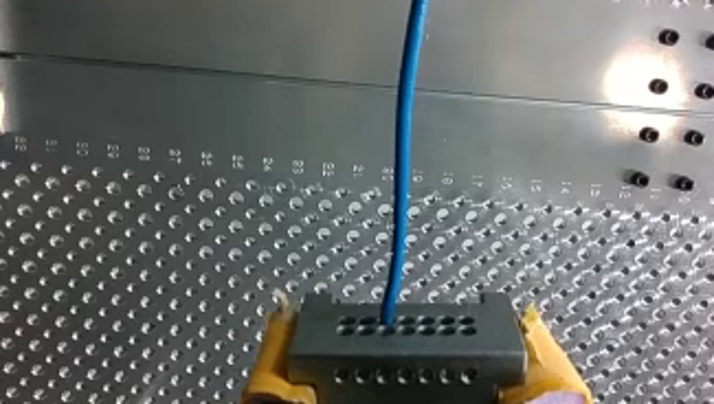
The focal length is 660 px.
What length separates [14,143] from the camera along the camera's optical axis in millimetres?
447

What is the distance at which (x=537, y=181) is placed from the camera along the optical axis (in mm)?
437

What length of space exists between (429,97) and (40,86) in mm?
246

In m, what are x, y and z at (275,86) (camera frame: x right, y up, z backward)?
(-0.051, 0.073, -0.430)

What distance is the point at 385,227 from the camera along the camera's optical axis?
45.0 cm

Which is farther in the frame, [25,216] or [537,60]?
[25,216]

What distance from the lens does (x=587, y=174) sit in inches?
17.09

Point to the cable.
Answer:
(403, 181)

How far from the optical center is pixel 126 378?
19.18 inches

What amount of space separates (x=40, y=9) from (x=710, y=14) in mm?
411

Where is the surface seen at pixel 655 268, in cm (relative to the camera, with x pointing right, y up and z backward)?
(20.8, -4.6, -44.8)

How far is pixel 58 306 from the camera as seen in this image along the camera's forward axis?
474 millimetres

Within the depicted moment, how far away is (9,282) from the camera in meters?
0.471

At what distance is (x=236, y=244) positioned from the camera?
0.457 meters

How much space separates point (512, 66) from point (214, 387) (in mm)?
308

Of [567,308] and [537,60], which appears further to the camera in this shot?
[567,308]

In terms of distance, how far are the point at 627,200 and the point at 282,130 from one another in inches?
9.23

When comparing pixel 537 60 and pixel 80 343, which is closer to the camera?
pixel 537 60
